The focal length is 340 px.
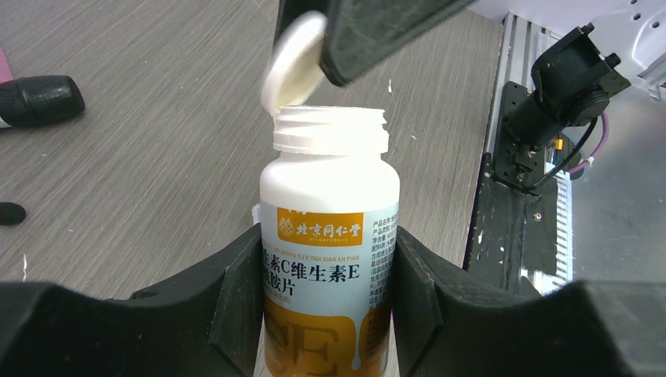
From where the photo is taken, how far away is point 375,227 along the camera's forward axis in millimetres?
105

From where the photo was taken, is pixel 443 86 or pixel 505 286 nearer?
pixel 505 286

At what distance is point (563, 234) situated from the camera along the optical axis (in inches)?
16.60

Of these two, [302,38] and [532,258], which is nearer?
[302,38]

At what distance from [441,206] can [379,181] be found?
0.32m

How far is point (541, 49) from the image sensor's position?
2.023 ft

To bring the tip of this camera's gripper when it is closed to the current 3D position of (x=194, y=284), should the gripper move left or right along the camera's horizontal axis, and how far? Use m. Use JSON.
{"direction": "left", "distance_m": 0.030}

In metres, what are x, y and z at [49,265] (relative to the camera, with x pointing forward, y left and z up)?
(0.286, 0.241, -0.065)

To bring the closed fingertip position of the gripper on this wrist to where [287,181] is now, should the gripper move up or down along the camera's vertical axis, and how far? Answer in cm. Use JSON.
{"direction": "up", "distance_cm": 2.1}

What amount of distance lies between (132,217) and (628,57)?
512 millimetres

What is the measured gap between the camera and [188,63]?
1.390 ft

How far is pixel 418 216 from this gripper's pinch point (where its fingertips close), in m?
0.26

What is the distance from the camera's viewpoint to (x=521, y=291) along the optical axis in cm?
36.8

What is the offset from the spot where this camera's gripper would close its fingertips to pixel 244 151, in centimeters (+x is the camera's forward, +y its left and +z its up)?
(23.2, 9.6, 6.0)

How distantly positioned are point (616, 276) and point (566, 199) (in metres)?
0.11

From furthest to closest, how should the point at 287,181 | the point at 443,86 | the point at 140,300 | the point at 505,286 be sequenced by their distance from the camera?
the point at 443,86, the point at 505,286, the point at 287,181, the point at 140,300

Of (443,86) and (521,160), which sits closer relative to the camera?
(521,160)

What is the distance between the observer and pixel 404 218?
1.267ft

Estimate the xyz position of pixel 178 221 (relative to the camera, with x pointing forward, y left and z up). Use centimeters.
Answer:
(32.8, 15.0, -3.1)

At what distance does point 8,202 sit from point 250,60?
297mm

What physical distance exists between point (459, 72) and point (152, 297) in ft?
1.85

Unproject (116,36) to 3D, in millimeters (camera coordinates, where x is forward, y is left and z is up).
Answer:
(417, 269, 190)

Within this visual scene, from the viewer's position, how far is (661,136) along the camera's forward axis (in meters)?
0.57

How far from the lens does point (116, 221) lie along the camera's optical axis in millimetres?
315

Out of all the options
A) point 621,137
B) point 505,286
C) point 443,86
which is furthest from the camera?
point 621,137

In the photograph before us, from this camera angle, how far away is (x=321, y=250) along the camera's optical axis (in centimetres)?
10.2

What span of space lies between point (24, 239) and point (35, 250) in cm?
1.4
